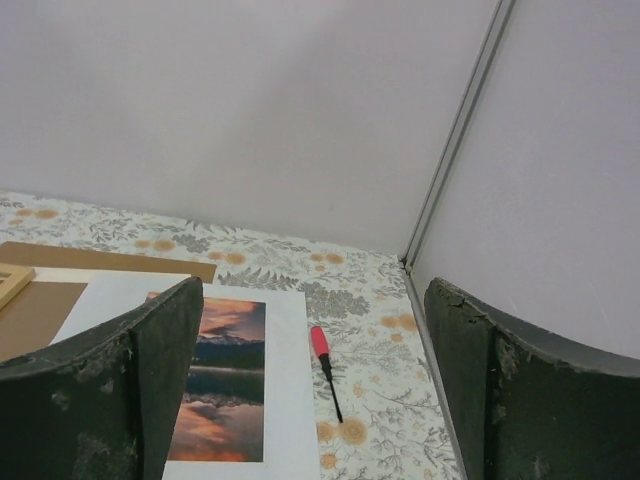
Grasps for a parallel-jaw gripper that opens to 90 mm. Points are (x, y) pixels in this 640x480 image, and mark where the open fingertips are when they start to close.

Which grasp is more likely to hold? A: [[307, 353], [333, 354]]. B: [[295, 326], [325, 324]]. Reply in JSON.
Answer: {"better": "A", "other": "misses"}

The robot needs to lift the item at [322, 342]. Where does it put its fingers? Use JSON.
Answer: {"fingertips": [[307, 353], [332, 350]]}

